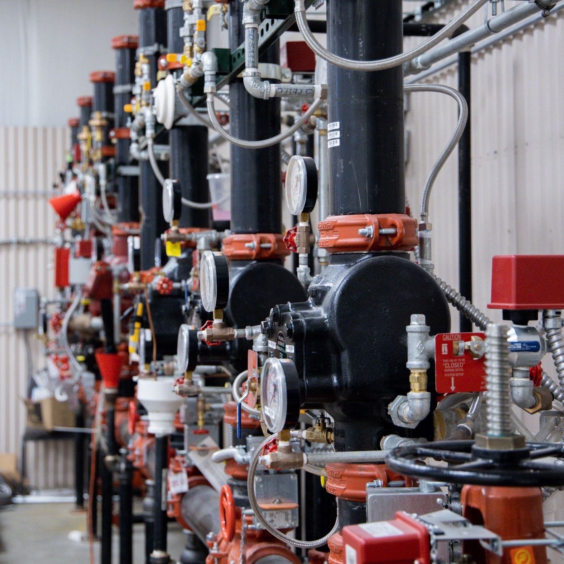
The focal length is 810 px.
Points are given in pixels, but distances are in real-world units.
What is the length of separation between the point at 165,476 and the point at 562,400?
7.07 feet

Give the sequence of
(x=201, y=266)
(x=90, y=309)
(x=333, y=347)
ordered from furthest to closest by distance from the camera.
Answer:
(x=90, y=309) > (x=201, y=266) > (x=333, y=347)

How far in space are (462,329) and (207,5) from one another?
1342 millimetres

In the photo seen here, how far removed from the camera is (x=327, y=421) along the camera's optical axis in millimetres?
1775

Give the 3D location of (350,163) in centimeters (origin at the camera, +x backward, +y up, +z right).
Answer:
(-162, 24, 14)

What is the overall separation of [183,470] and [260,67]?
68.9 inches

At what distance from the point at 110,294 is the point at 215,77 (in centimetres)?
282

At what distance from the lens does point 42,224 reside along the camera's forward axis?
761cm

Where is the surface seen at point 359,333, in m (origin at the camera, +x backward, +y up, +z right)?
(-1.51, -0.10, 0.15)

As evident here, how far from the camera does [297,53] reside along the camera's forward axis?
2646 millimetres

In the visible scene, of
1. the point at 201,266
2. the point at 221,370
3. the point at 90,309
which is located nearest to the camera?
the point at 201,266

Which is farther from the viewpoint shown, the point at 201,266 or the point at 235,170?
the point at 235,170

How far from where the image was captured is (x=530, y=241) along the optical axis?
2.45 metres

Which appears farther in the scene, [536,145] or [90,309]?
[90,309]

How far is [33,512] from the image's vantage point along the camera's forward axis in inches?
266

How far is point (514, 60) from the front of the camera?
2553 millimetres

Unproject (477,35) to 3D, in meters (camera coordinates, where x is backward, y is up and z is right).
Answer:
(-1.98, 0.60, 0.48)

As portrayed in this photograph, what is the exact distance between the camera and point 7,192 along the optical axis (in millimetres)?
7504

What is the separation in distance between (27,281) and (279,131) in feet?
18.5

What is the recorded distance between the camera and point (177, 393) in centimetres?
243

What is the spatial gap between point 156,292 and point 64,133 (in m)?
5.04

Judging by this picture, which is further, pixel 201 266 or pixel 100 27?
pixel 100 27

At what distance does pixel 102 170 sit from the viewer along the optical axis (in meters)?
5.25
